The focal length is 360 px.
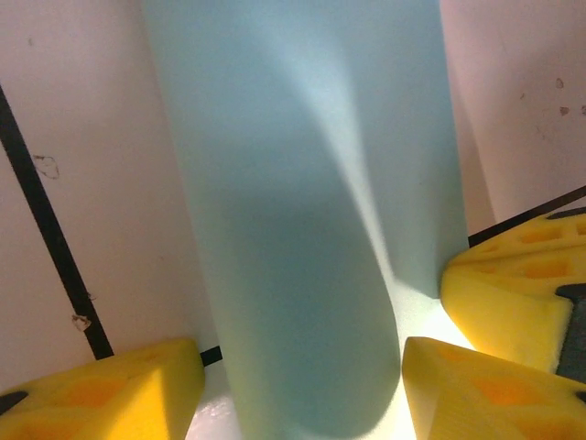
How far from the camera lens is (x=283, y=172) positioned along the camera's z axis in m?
0.094

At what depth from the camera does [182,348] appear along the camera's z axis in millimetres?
86

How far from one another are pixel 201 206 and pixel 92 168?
25mm

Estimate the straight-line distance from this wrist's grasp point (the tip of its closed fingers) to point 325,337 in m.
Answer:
0.012

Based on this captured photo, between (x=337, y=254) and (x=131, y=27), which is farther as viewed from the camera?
(x=337, y=254)

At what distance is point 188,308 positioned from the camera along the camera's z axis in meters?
0.091

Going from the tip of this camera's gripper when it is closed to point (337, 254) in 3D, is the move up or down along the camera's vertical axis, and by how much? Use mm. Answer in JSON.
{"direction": "up", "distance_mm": 25}

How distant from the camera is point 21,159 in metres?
0.076

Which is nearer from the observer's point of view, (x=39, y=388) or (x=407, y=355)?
(x=39, y=388)

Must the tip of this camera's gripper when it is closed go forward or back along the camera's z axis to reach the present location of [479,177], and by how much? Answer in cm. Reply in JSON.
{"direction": "forward", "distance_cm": 2.4}

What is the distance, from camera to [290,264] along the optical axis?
9.7 centimetres

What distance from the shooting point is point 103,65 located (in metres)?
0.079

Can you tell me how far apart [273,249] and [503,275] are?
61 mm

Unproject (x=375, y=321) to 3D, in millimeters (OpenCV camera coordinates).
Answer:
(25, 30, 108)

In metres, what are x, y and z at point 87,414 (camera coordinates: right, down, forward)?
(-0.034, 0.032, 0.059)

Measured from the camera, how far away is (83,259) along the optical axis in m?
0.082

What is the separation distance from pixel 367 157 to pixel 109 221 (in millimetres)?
69

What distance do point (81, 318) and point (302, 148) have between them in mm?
67

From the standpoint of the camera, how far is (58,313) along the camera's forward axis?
3.19 inches

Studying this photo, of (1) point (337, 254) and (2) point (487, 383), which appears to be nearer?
(2) point (487, 383)

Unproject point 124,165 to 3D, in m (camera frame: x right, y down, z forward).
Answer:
(-0.038, -0.013, 0.082)

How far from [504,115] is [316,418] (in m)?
0.113

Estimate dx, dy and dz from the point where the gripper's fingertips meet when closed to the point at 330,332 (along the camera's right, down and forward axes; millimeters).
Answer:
(10, -3, 9)

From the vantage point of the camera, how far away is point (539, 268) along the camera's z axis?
0.306ft

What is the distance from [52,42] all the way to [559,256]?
5.06 inches
